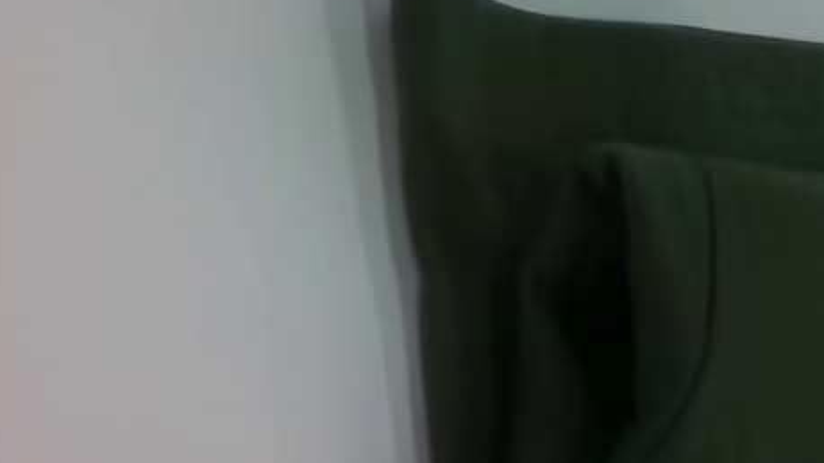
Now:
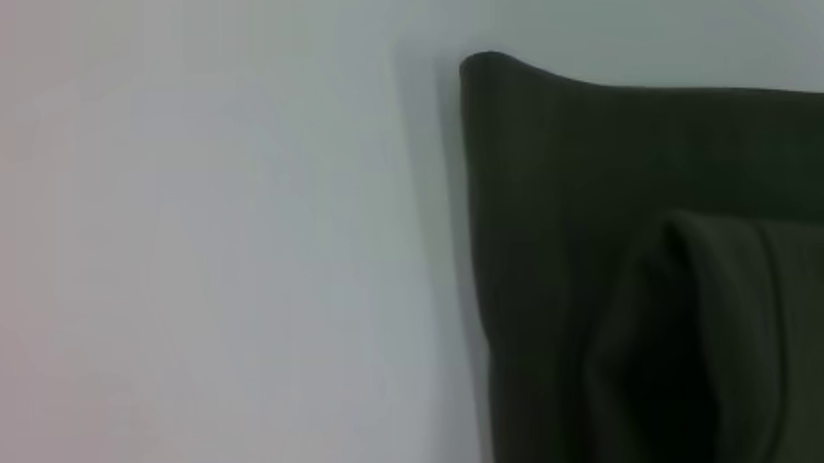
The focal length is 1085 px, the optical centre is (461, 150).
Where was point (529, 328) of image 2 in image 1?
[461, 254]
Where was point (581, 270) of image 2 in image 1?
[513, 198]
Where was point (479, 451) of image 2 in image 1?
[410, 379]
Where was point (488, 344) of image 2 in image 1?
[419, 270]
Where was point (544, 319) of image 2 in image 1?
[475, 246]
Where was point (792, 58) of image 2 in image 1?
out of view
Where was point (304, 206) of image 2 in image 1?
[224, 120]
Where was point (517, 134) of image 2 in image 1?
[448, 57]
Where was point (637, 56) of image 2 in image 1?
out of view
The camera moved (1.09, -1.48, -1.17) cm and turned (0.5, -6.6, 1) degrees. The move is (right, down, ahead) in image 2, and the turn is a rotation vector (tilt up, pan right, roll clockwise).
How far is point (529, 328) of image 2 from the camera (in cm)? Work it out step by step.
In image 1: (461, 254)
Lens distortion: small
Corrected for the turn = (461, 254) rotated by (-0.5, 6.6, -1) degrees = (589, 263)
Parallax in y = 263 - 328 = -65 px
Pixels from centre = 263 - 150 = 113 px
Depth = (focal length * move down - pixels from centre * move ahead) / parallax = (1085 * (-1.48) - 113 * (-1.17)) / (-65) = (-1605.8 - (-132.21)) / (-65) = -1473.59 / (-65) = 22.7 cm
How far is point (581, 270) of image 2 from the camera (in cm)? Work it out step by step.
In image 1: (513, 198)
Lens distortion: small
Corrected for the turn = (513, 198) rotated by (-0.5, 6.6, -1) degrees = (641, 206)
Parallax in y = 206 - 270 = -64 px
Pixels from centre = 206 - 150 = 56 px
Depth = (focal length * move down - pixels from centre * move ahead) / parallax = (1085 * (-1.48) - 56 * (-1.17)) / (-64) = (-1605.8 - (-65.52)) / (-64) = -1540.28 / (-64) = 24.1 cm
